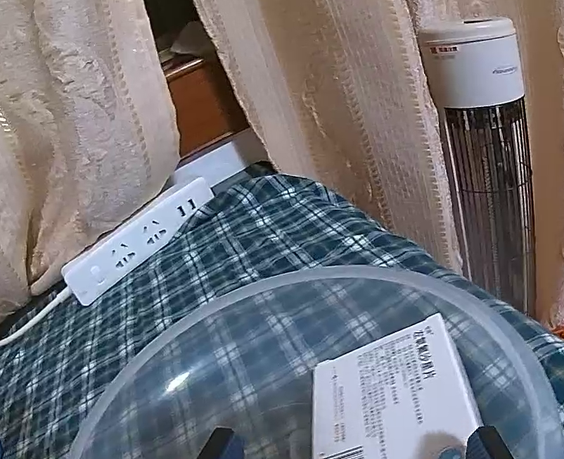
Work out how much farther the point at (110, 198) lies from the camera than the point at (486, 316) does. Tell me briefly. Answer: 24.7 centimeters, approximately.
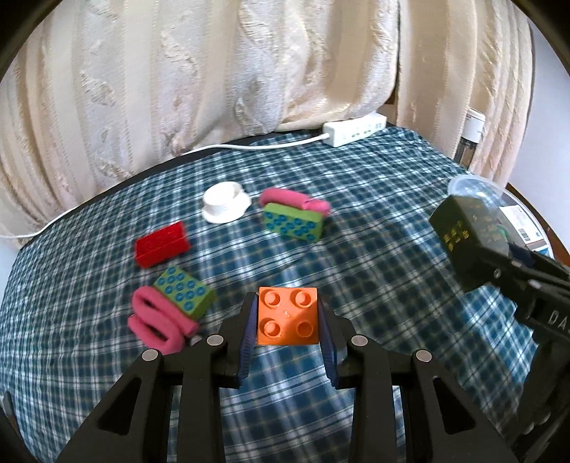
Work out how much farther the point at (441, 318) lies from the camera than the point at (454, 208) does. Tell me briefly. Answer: 4.1 centimeters, approximately.
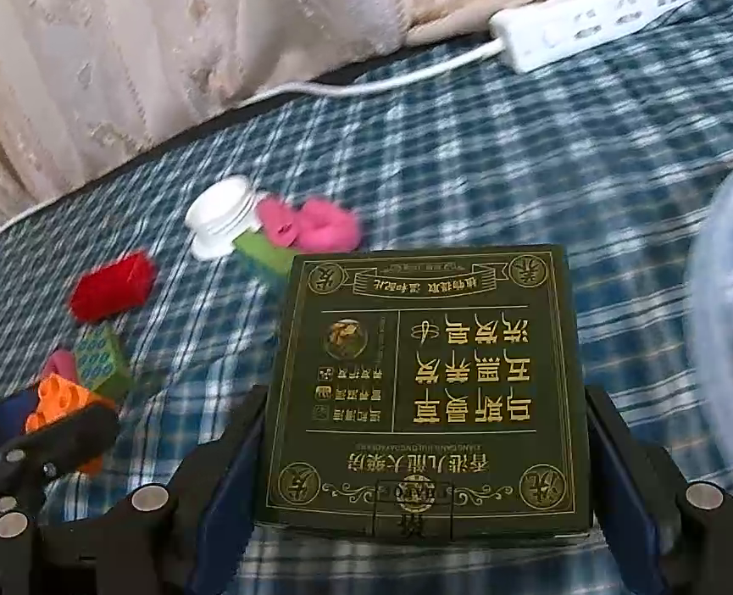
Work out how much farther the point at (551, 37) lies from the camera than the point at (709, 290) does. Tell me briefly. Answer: 19.8 centimeters, approximately.
